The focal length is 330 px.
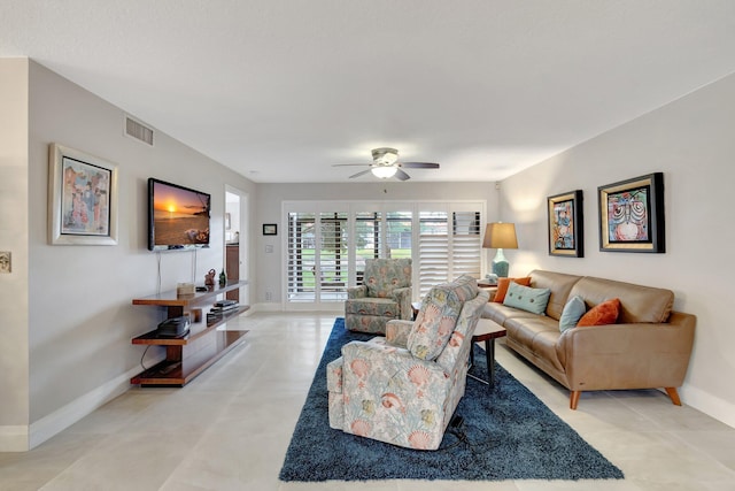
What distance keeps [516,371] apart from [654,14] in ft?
9.93

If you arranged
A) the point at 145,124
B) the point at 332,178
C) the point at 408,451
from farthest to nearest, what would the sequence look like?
the point at 332,178 → the point at 145,124 → the point at 408,451

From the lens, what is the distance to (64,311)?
2.40 m

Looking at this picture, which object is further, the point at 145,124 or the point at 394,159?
the point at 394,159

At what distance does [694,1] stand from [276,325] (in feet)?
17.7

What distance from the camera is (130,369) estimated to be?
121 inches

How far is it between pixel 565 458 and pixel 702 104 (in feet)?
9.27

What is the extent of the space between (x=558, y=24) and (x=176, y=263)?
4015 millimetres

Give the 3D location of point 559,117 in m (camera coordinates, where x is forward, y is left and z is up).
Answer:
(3.14, -1.81, 1.20)

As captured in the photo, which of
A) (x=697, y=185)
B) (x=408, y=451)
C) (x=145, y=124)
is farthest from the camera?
(x=145, y=124)

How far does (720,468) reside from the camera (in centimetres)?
195

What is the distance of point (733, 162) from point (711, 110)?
0.45 metres

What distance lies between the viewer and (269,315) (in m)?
6.04

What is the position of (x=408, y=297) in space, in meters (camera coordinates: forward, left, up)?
(5.04, -0.62, -0.78)

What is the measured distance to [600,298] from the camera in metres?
3.25

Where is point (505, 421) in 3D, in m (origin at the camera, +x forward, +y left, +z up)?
(2.46, -1.02, -1.30)

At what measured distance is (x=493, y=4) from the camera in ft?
5.38

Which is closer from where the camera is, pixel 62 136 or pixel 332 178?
pixel 62 136

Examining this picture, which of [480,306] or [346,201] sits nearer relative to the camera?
[480,306]

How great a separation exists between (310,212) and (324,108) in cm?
362

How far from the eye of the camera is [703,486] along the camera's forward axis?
5.92 feet

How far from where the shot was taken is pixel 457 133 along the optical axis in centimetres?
358

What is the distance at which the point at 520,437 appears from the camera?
89.0 inches
